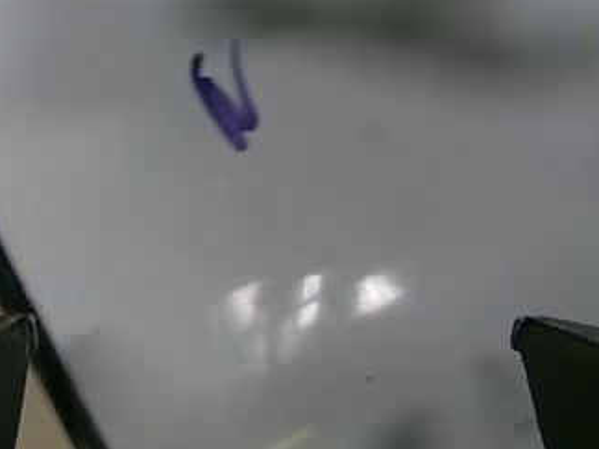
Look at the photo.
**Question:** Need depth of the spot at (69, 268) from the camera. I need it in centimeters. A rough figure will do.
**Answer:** about 12 cm

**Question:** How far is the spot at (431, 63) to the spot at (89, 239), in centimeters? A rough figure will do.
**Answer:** about 8 cm

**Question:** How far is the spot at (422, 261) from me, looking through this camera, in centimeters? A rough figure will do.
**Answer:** about 14 cm

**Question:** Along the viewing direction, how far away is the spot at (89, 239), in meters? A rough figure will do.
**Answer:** about 0.13 m

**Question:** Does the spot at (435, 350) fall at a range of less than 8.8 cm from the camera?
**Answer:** no

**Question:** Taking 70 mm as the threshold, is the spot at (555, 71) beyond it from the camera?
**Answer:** yes

